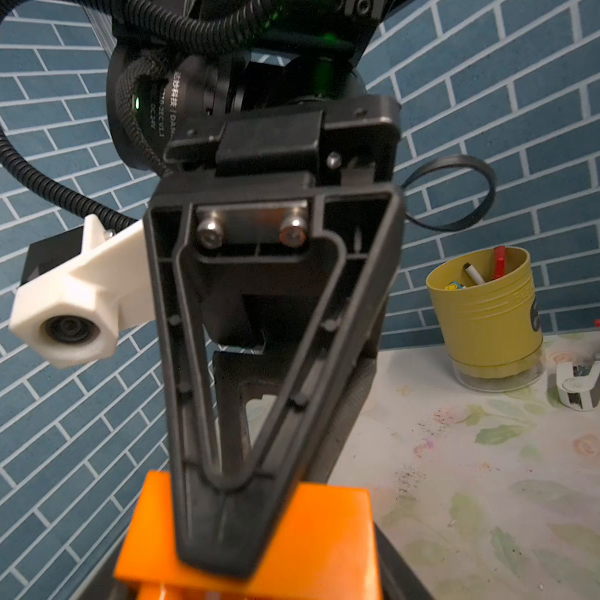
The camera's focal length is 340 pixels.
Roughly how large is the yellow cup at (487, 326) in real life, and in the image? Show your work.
True size ≈ 17.8 cm
Edge pixels: (475, 251), (497, 380)
Apparent size = √((497 - 475)² + (380 - 251)²) = 131 px
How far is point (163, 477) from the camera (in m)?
0.080
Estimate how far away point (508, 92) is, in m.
0.451
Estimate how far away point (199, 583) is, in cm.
6.6
